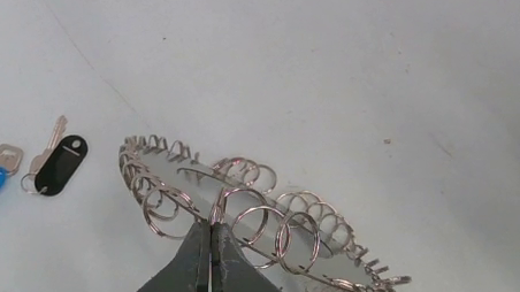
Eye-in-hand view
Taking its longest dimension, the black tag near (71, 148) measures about 49 mm.
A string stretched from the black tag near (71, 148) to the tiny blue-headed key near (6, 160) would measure 50 mm.
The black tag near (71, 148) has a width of 21 mm.
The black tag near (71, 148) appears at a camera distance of 321 mm.
